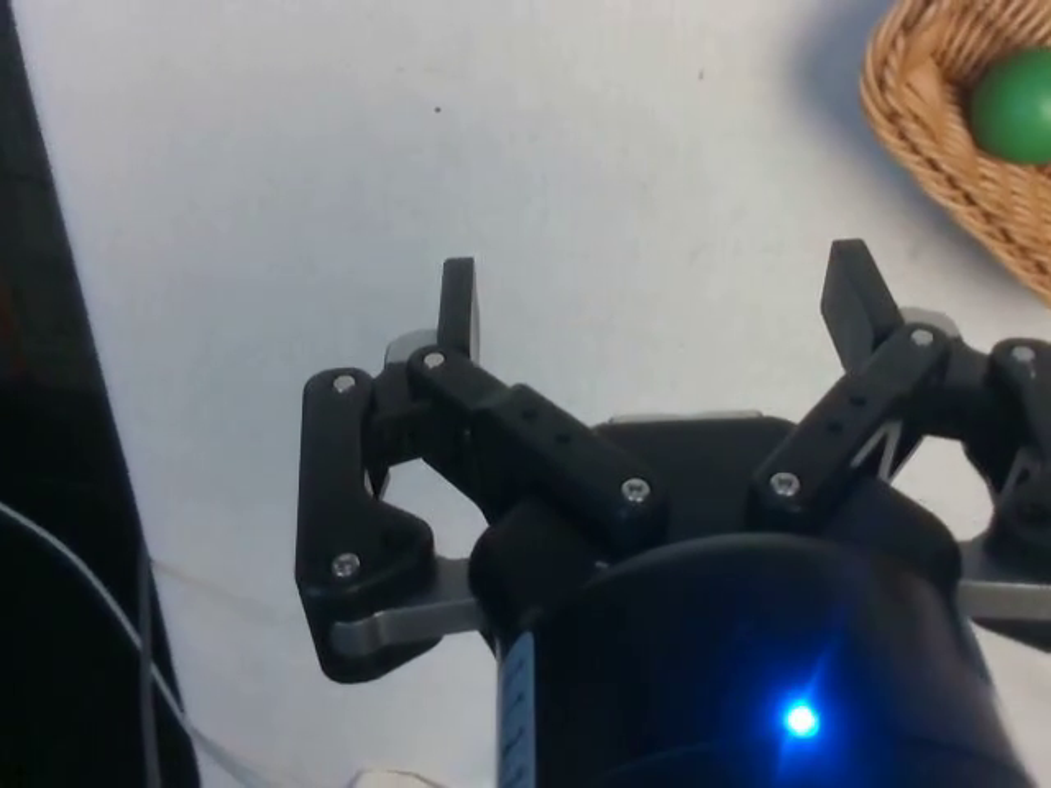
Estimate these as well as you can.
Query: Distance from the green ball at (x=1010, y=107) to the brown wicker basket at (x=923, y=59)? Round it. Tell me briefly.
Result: Estimated: 0.04 m.
